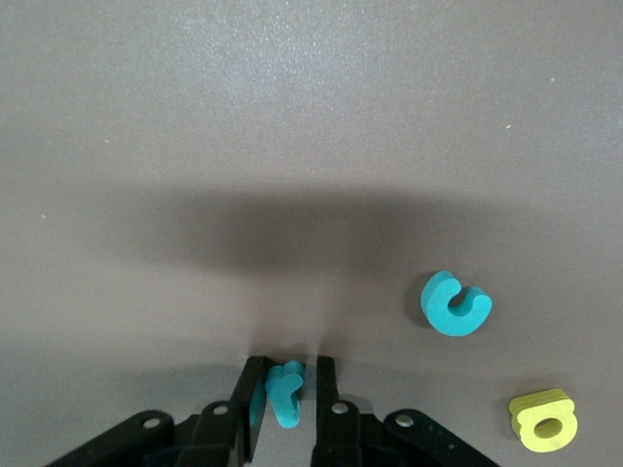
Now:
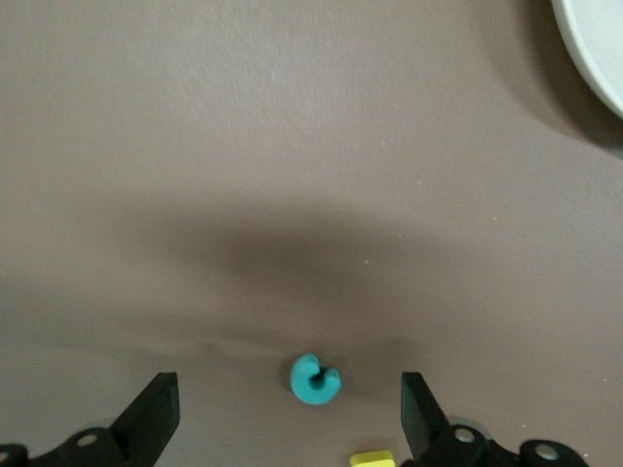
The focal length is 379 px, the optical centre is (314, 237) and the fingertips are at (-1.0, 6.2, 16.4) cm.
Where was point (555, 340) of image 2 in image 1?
out of view
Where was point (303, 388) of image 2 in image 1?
[442, 316]
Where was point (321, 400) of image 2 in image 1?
[469, 328]
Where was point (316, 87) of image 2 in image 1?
out of view
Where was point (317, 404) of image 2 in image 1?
[464, 334]
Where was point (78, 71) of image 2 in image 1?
out of view
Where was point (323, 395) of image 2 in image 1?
[470, 322]
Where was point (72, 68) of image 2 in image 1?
out of view
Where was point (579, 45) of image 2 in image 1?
out of view
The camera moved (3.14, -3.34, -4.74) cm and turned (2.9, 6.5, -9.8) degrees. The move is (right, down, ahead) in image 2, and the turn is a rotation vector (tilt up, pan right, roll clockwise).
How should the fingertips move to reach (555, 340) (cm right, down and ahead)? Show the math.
In image 1: out of view, so can't triangulate
Estimated depth ≈ 20.7 cm
Right of the camera ≈ 13.3 cm
Down from the camera ≈ 5.7 cm
Offset = (right, down, depth) - fingertips = (13.3, 5.7, 20.7) - (-1.0, 6.2, 16.4) = (14.3, -0.5, 4.3) cm
Would the fingertips close on that exact spot? no
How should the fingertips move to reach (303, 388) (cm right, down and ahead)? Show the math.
In image 1: (442, 316)
Lens distortion: small
Corrected for the turn = (442, 316) rotated by (-2.9, -6.5, 9.8) degrees = (381, 350)
Shift in x = 381 - 303 = 78 px
Pixels from centre = 381 - 314 = 67 px
Depth = (focal length × move right - pixels from centre × move ahead) / shift = (379 × 3.14 - 67 × (-4.74)) / 78 = (1190.06 - (-317.58)) / 78 = 1507.64 / 78 = 19.3 cm
Right of the camera = (x - centre x) × depth / focal length = (303 - 314) × 19.3 / 379 = -0.6 cm
Down from the camera = (y - centre y) × depth / focal length = (388 - 237) × 19.3 / 379 = 7.7 cm
Offset = (right, down, depth) - fingertips = (-0.6, 7.7, 19.3) - (-1.0, 6.2, 16.4) = (0.4, 1.5, 2.9) cm
Would the fingertips close on that exact spot? no
